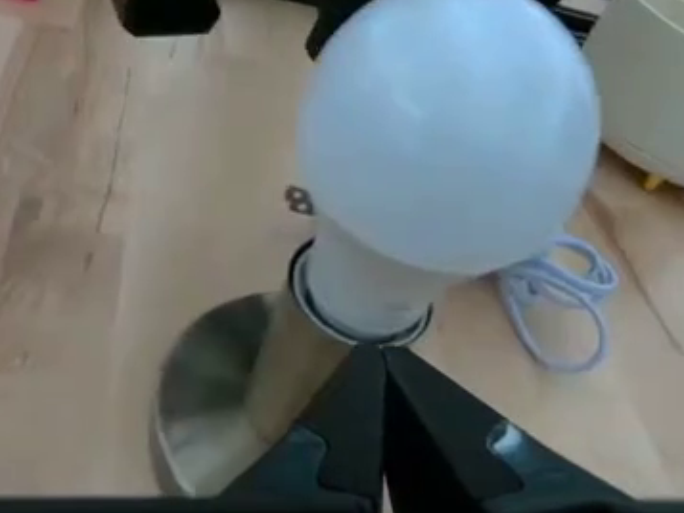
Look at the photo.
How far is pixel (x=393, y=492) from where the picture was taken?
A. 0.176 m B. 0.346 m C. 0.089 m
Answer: C
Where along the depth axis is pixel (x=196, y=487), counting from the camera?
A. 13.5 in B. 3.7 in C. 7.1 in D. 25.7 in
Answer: C
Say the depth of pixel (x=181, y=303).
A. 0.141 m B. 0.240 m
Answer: B
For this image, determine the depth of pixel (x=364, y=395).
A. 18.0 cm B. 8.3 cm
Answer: B
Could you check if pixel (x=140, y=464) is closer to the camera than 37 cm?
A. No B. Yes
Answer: B
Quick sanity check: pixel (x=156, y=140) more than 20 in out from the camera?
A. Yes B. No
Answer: B
